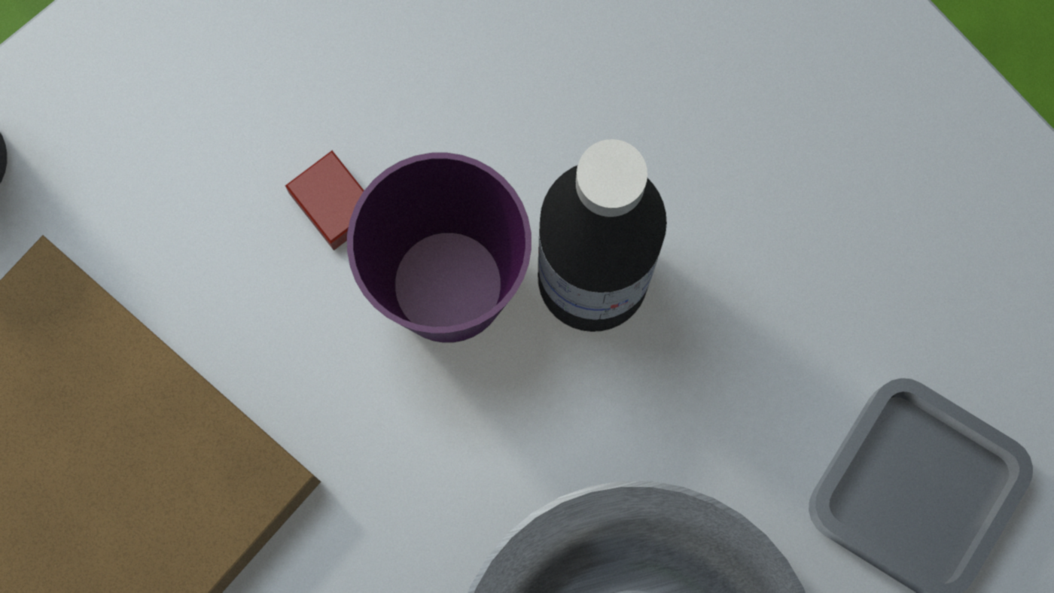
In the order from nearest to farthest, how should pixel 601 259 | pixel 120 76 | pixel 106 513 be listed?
pixel 601 259 < pixel 106 513 < pixel 120 76

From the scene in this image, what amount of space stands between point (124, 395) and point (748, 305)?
33.3 centimetres

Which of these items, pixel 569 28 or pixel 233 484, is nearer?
pixel 233 484

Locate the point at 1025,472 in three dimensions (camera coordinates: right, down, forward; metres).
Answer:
(0.258, 0.091, 1.018)

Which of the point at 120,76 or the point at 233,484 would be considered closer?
the point at 233,484

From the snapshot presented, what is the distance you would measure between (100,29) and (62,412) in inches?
8.70

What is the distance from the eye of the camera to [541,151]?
1.075 m

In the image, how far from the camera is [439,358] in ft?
3.458

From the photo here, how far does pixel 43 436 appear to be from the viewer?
1.009m

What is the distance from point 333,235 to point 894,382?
30.5 cm

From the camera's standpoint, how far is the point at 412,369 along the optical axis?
3.454 feet

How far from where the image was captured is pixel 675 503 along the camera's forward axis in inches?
39.71

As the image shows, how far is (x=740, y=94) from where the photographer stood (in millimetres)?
1081

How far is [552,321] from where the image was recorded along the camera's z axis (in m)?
1.058

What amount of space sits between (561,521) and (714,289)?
0.507ft

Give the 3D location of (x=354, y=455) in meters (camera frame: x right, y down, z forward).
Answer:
(-0.092, 0.085, 1.044)

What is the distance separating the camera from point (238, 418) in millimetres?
1011
